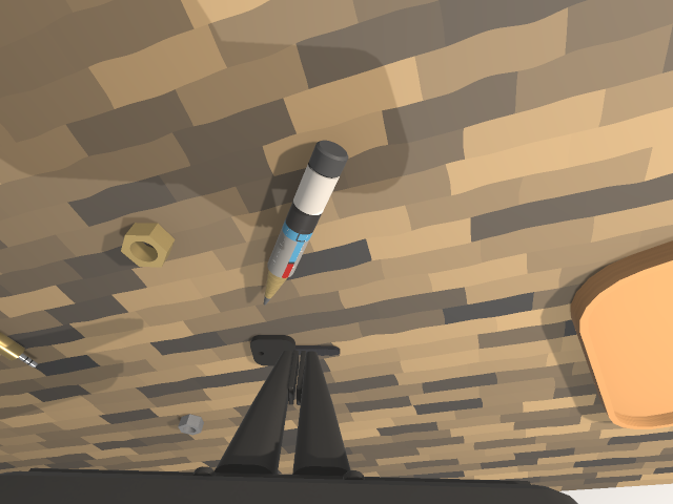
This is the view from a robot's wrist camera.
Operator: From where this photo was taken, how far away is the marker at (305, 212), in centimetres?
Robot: about 15.3 centimetres
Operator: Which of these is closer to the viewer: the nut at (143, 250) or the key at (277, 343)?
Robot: the nut
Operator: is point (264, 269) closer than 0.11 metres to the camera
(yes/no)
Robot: no
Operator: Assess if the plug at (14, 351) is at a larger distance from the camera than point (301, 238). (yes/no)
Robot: yes
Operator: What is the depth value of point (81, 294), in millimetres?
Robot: about 209 millimetres
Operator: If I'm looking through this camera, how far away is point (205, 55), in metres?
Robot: about 0.129 metres
